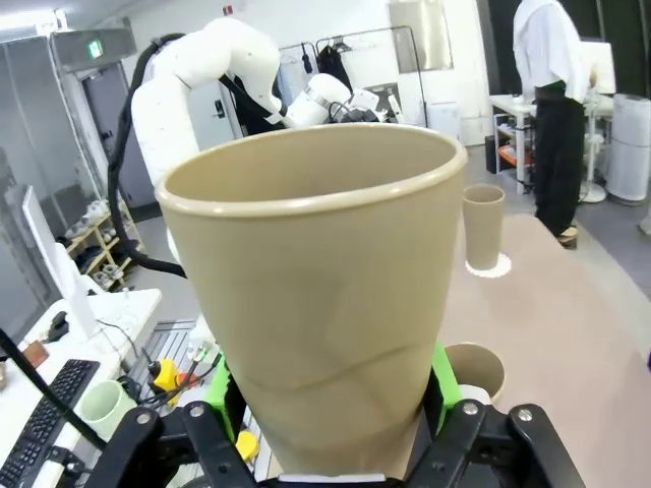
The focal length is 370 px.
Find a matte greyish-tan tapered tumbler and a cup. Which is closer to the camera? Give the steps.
Matte greyish-tan tapered tumbler: pixel (315, 233), depth ≈ 6.3 cm
Cup: pixel (486, 254), depth ≈ 69.0 cm
Compare the depths: 6.3 < 69.0
Answer: matte greyish-tan tapered tumbler
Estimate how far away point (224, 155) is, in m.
0.113
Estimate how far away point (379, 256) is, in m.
0.069
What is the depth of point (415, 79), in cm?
353.8
